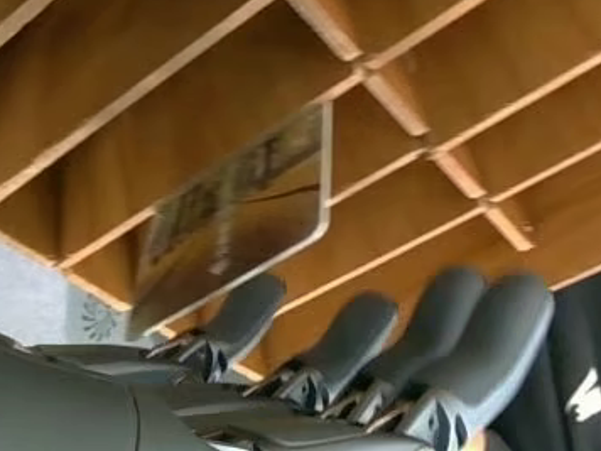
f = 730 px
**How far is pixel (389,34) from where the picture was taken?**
About 129 mm.

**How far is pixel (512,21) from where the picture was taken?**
About 140 mm.

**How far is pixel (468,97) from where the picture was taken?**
About 142 mm.

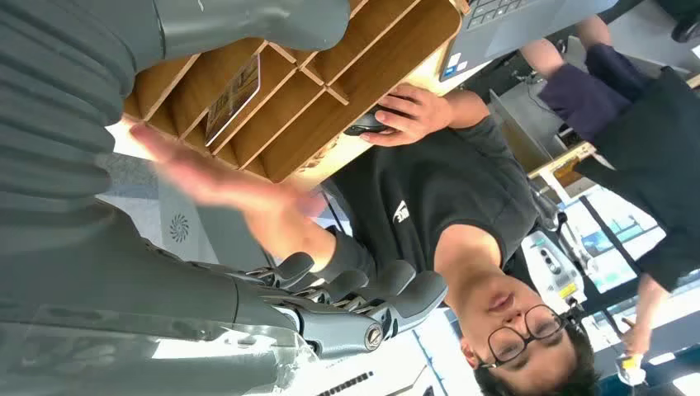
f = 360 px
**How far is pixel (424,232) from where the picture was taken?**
About 605 mm.

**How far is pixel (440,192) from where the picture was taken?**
About 613 mm.

